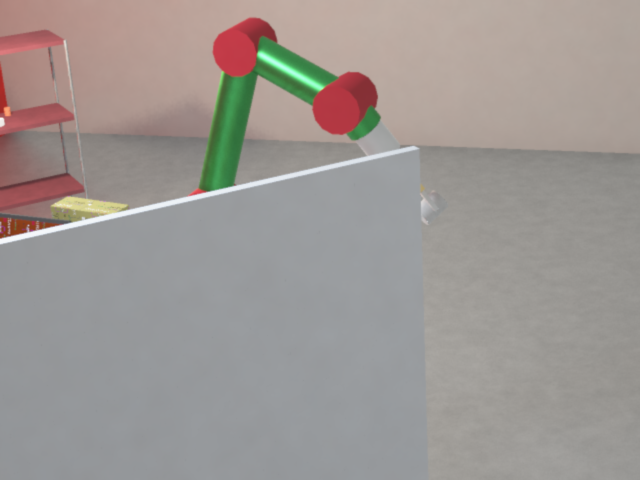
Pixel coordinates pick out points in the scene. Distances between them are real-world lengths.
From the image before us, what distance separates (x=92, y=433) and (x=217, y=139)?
862mm

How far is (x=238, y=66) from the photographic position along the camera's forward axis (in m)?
2.633

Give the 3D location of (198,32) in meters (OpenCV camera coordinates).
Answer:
(-0.604, -1.032, 6.108)

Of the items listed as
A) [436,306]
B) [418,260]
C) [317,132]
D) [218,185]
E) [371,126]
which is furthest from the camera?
[317,132]

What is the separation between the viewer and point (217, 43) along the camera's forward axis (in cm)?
263.1

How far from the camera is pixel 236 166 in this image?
2.795m

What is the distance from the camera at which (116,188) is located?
18.672 feet

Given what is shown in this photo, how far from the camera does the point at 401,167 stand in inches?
87.43

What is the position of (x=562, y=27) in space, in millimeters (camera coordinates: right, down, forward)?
(1104, -968, 5594)

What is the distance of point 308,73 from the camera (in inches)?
100.66

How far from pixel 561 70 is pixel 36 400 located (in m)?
4.103

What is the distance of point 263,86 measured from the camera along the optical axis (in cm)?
612.3

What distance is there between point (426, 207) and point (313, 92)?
0.349 meters

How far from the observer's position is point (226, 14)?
6.029 meters

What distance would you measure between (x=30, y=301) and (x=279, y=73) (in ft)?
2.787

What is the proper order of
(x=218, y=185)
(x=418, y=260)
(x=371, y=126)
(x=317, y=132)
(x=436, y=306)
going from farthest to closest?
(x=317, y=132)
(x=436, y=306)
(x=218, y=185)
(x=371, y=126)
(x=418, y=260)

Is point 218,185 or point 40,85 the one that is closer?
point 218,185

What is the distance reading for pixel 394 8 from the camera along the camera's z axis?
5779mm

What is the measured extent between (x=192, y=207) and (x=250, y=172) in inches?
147.56

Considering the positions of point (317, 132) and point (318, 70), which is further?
point (317, 132)

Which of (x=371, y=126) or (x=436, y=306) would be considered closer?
(x=371, y=126)

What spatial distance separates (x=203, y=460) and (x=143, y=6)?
4.263 metres

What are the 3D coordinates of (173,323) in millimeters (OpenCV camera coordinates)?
(-251, 143, 2108)
